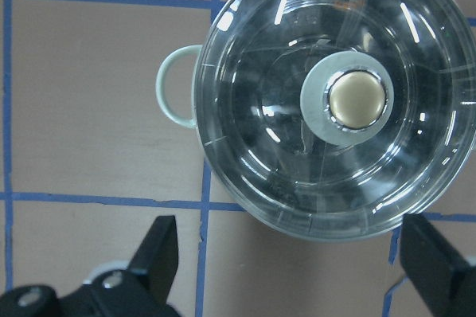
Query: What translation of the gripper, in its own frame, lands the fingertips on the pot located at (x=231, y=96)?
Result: left by 43 millimetres; up by 35 millimetres; forward by 192 millimetres
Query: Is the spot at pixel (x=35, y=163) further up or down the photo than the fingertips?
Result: up
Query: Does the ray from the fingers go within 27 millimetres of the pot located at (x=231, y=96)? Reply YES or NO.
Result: NO
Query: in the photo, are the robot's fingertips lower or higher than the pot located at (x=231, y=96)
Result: lower
